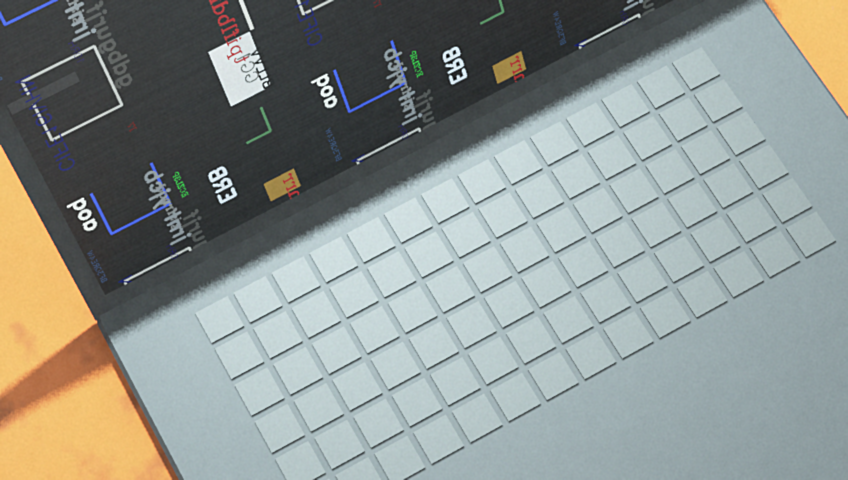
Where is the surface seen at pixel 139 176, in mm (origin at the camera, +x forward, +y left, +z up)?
(798, 120, 27)

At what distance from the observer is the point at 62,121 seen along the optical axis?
2.513 feet

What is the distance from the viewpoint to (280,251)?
2.759ft

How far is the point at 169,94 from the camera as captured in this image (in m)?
0.781

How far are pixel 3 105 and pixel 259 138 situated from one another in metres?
0.116

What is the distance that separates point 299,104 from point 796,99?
0.754ft

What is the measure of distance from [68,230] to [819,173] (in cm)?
33.4

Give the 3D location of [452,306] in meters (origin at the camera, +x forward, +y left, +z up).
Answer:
(0.828, -0.013, -0.029)

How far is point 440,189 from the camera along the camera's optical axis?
0.849m

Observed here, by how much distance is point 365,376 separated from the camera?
32.18 inches

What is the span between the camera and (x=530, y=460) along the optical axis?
803 mm

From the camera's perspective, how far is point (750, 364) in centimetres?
81.6

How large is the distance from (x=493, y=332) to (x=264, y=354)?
0.330 feet

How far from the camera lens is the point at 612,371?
817 mm

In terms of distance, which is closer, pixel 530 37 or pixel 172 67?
pixel 172 67

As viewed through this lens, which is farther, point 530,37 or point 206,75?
point 530,37
